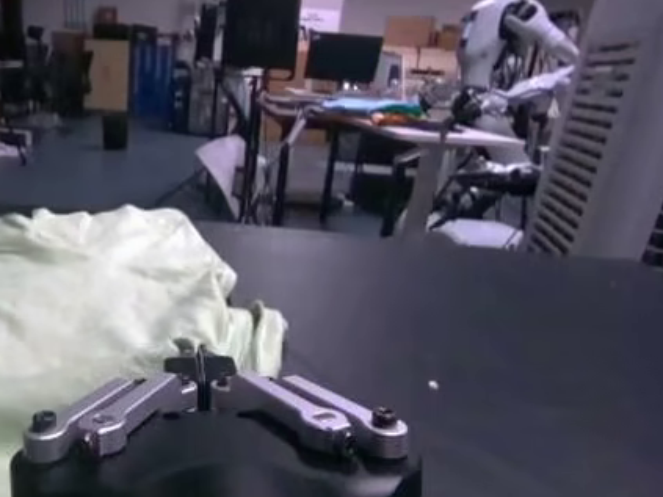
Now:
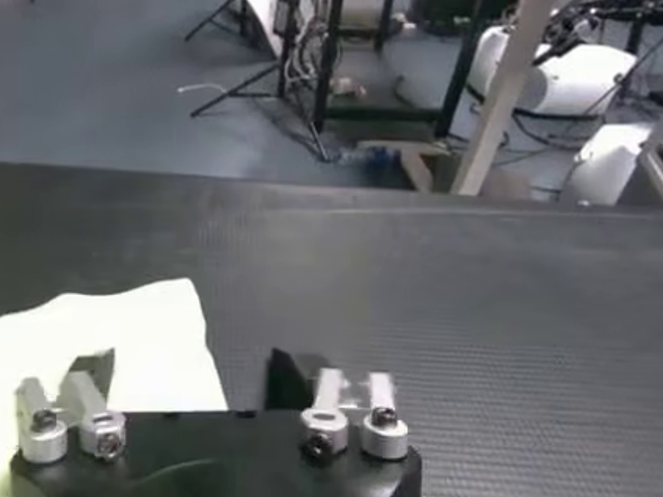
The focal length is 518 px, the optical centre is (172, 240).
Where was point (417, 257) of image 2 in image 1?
[291, 247]
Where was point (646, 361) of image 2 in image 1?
[395, 280]
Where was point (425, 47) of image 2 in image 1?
[361, 220]
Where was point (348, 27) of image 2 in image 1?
[296, 200]
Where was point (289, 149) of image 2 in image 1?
hidden
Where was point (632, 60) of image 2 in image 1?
[520, 234]
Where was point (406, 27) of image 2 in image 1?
[346, 204]
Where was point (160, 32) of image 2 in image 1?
[135, 195]
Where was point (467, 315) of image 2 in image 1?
[312, 265]
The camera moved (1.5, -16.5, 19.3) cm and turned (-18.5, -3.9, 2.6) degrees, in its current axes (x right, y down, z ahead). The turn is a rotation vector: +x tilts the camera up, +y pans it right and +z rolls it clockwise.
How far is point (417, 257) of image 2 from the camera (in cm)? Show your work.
Same point in image 1: (291, 247)
Lens distortion: small
Corrected for the turn = (291, 247) rotated by (18.5, 3.9, -2.6) degrees = (333, 66)
Parallax in y = 66 - 257 = -191 px
Pixels from centre = 66 - 240 = -174 px
Depth = (focal length · move down - pixels from centre · move ahead) / parallax = (518 · (-16.5) - (-174) · 19.3) / (-191) = (-8547 - (-3358.2)) / (-191) = -5188.8 / (-191) = 27.2 cm
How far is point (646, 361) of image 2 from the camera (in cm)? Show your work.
Same point in image 1: (395, 280)
Lens distortion: small
Corrected for the turn = (395, 280) rotated by (18.5, 3.9, -2.6) degrees = (444, 97)
Parallax in y = 97 - 361 = -264 px
Pixels from centre = 97 - 240 = -143 px
Depth = (focal length · move down - pixels from centre · move ahead) / parallax = (518 · (-16.5) - (-143) · 19.3) / (-264) = (-8547 - (-2759.9)) / (-264) = -5787.1 / (-264) = 21.9 cm
